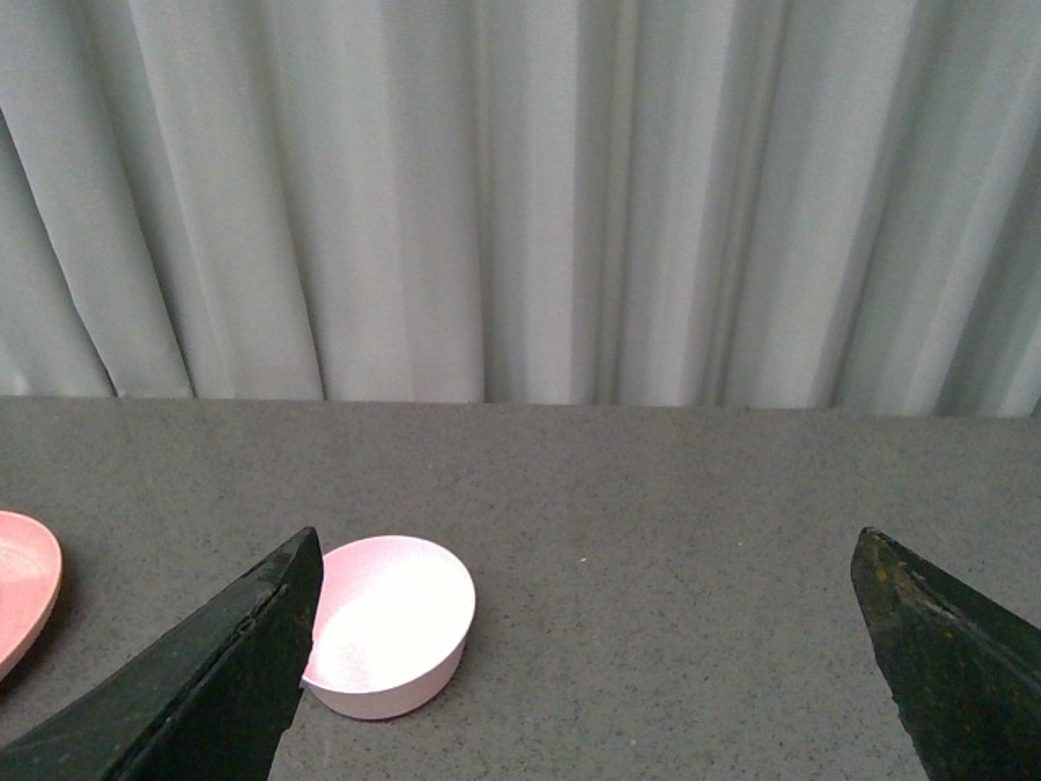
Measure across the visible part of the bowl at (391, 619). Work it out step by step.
Physical size: about 11.9 cm
Edges: (374, 719), (408, 538)
Size in the image = sqrt((408 - 374)^2 + (719 - 538)^2) = 184 px
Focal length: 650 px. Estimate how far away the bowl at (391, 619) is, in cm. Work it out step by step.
Depth = focal length * physical size / size in the image = 650 * 11.9 / 184 = 42.0 cm
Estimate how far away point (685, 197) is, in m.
0.597
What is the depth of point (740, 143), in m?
0.590
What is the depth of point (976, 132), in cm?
55.6
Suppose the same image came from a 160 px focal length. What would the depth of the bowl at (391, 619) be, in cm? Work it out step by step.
Depth = focal length * physical size / size in the image = 160 * 11.9 / 184 = 10.3 cm
